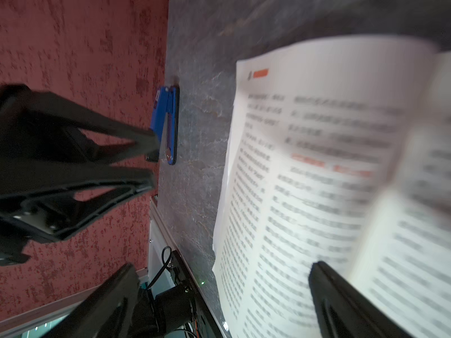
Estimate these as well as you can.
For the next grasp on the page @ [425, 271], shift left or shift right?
right

